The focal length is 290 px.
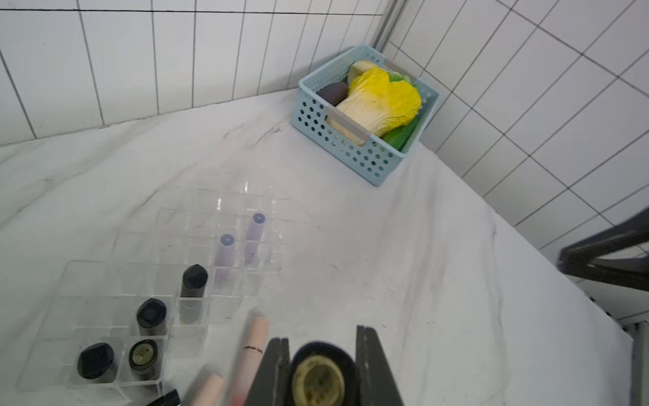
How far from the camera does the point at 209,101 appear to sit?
49.5 cm

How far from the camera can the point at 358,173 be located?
1.666 feet

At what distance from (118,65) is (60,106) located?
0.279 feet

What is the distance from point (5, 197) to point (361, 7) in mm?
626

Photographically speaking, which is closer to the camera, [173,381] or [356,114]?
[173,381]

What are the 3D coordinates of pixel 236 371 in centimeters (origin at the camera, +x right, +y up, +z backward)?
(-8.3, -14.6, -28.1)

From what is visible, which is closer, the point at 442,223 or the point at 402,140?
the point at 442,223

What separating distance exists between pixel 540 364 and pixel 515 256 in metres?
0.169

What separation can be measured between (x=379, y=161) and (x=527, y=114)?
333 millimetres

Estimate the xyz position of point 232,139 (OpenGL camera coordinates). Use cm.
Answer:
(-14.3, 9.3, -44.4)

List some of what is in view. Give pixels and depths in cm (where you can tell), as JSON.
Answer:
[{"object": "light-blue basket", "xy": [342, 144], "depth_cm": 48.1}, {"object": "clear organizer", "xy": [95, 285]}, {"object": "black lipstick", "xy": [321, 389], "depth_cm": 8.7}]

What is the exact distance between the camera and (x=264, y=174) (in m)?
0.429

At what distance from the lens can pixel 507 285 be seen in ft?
1.643

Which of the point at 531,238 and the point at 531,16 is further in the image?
the point at 531,238

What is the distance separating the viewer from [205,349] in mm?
280

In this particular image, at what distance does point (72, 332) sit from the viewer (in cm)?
24.7

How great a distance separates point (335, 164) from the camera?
503 mm

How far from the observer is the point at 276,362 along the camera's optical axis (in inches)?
3.13
